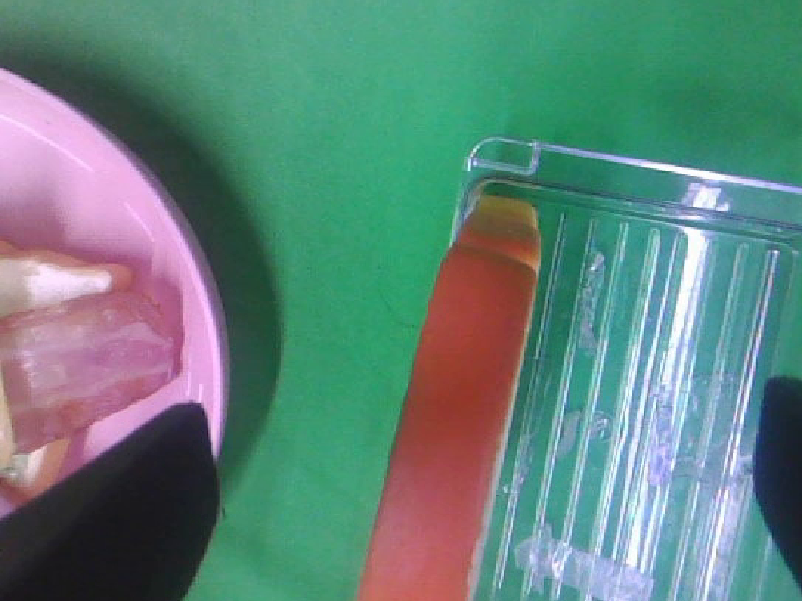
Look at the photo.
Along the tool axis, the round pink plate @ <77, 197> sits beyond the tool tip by 5.9 inches.
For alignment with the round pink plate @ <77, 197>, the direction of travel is left.
